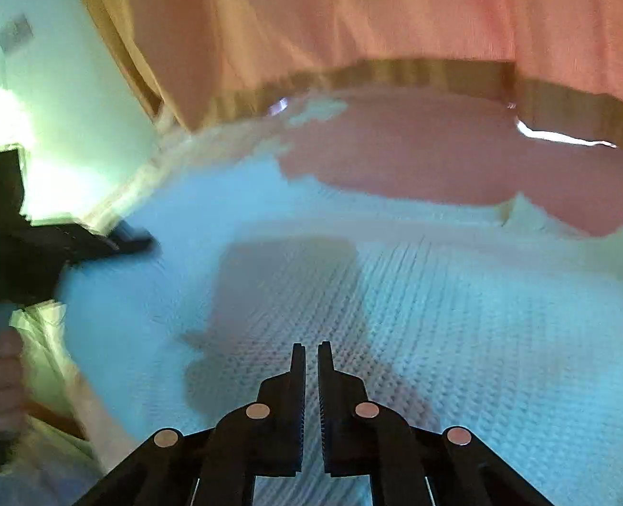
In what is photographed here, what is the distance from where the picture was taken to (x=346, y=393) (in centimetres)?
8.5

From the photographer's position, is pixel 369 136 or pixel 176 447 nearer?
pixel 176 447

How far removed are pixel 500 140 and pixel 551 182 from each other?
0.086m

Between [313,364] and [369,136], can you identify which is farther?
[369,136]

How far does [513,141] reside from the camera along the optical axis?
0.789 ft

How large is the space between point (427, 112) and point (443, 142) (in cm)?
10.1

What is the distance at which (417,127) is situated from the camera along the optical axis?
30.2 cm

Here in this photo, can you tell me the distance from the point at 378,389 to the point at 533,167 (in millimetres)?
235

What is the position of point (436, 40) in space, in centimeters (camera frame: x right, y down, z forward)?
(18.3, -32.4, 32.9)

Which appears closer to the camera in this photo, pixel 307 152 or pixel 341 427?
pixel 341 427

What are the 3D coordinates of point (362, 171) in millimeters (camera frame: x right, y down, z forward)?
(45, -73, 256)

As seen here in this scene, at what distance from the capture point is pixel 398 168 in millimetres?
245

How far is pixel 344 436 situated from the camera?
6.7cm

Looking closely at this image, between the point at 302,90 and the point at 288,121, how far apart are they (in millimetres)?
123

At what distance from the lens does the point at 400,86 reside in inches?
16.71

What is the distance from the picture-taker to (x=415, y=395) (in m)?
0.108

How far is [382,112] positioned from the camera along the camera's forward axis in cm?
36.2

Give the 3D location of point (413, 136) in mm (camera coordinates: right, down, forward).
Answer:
(107, -125, 284)

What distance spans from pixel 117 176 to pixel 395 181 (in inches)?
27.61

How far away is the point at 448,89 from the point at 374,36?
14.3 cm

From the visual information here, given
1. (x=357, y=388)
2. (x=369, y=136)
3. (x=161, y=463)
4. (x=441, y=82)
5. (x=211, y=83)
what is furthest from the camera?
(x=211, y=83)

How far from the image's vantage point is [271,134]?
1.318ft

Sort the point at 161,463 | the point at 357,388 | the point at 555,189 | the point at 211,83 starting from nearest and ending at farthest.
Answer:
the point at 161,463 → the point at 357,388 → the point at 555,189 → the point at 211,83
